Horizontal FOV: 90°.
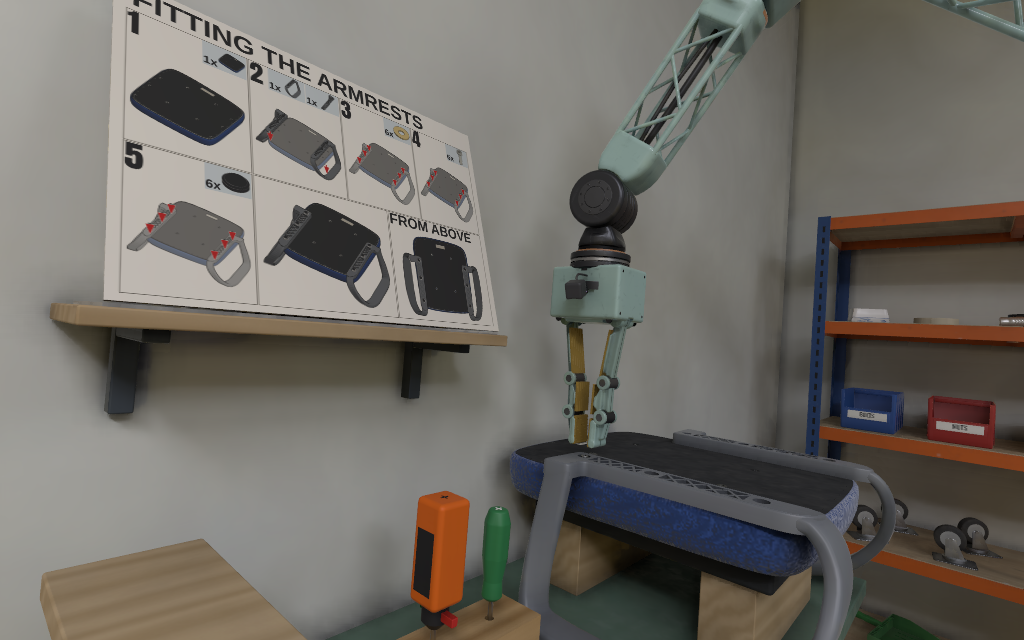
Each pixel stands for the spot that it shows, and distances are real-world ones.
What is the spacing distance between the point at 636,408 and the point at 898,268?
1.38 m

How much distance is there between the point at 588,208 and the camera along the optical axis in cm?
73.8

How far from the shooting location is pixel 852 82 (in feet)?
6.76

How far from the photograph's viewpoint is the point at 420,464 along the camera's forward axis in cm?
76.9

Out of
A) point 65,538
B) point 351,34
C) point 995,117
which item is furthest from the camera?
point 995,117

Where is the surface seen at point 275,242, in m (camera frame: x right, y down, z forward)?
(-0.225, -0.074, 0.485)

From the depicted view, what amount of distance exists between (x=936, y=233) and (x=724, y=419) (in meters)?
1.01

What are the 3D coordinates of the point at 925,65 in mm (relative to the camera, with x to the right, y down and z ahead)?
(1544, -950, 1906)

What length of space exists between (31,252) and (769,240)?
2131 millimetres

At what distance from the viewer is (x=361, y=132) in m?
0.60

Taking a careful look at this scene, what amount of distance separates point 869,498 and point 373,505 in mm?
2006

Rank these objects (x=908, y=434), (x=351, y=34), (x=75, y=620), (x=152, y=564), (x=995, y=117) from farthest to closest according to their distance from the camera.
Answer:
(x=995, y=117)
(x=908, y=434)
(x=351, y=34)
(x=152, y=564)
(x=75, y=620)

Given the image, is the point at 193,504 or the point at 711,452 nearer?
the point at 193,504

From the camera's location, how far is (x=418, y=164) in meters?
0.66

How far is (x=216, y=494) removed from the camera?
0.56 m

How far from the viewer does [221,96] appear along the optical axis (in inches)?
19.14

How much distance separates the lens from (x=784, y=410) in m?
2.14

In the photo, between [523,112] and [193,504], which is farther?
[523,112]

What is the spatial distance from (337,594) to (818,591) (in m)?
0.79

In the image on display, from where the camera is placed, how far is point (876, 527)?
177.2 cm

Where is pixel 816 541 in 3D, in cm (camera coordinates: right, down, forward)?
(32.4, 23.5, 54.2)

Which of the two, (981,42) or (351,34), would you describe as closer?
(351,34)

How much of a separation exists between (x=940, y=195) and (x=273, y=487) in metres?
2.31
